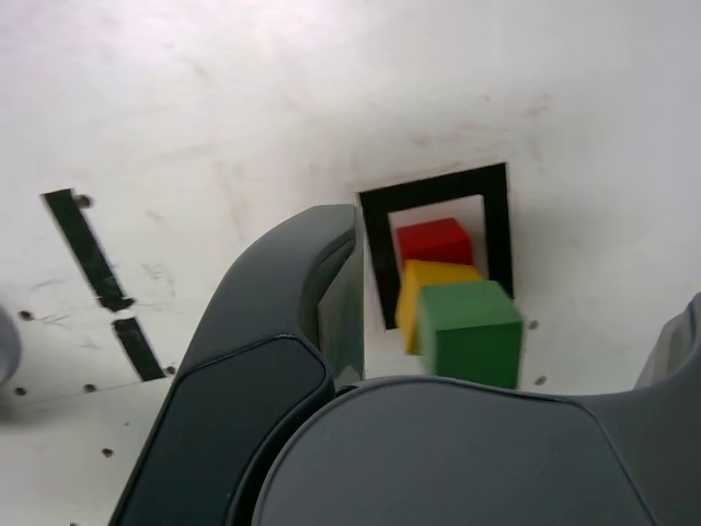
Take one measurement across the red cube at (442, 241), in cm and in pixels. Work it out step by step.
Actual size: about 4.3 cm
Endpoints: (398, 243), (470, 241)
Apparent size = sqrt((470 - 398)^2 + (243 - 241)^2) = 72 px
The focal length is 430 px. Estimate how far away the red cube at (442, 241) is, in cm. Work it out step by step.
Distance = focal length * actual size / apparent size = 430 * 4.3 / 72 = 25.7 cm
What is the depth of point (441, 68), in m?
0.243
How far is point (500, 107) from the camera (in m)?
0.252
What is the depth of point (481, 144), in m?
0.261
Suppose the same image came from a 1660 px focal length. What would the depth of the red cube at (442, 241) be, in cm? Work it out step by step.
Distance = focal length * actual size / apparent size = 1660 * 4.3 / 72 = 99.1 cm
